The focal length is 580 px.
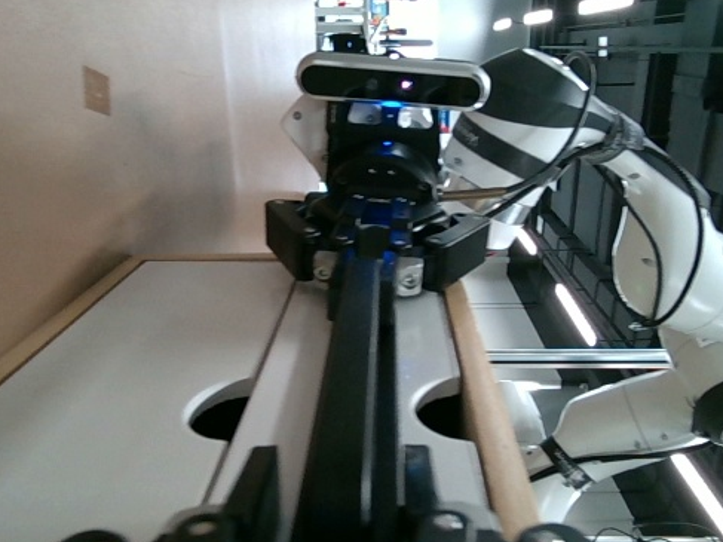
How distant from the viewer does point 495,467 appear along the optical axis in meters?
0.18

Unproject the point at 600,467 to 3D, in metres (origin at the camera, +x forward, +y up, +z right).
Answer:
(0.740, -0.254, 0.310)

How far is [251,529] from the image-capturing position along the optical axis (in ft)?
0.43

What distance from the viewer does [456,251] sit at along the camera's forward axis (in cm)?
30.5

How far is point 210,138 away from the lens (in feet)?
1.80

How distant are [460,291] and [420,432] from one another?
0.414 ft

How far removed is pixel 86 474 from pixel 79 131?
204mm

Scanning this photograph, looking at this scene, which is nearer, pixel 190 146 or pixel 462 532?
pixel 462 532

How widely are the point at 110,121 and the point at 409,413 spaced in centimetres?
26.3

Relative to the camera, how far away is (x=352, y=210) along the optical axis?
30.0 centimetres

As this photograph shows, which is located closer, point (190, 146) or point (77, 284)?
point (77, 284)

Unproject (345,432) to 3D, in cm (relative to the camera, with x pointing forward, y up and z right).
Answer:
(14.9, -4.2, -0.4)

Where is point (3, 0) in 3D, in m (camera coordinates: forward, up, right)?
(0.252, 0.119, -0.157)

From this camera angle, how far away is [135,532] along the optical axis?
0.16m

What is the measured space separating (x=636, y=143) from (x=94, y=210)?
455 millimetres

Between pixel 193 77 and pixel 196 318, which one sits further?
pixel 193 77

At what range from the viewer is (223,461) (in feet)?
0.63

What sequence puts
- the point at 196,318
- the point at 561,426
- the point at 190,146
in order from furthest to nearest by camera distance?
1. the point at 561,426
2. the point at 190,146
3. the point at 196,318

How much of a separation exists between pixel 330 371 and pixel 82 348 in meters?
0.15

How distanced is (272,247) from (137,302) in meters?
0.08

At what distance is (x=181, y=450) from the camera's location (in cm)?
19.6

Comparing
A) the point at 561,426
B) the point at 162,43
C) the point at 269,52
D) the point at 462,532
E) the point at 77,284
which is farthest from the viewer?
the point at 269,52

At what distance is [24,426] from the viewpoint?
212 millimetres
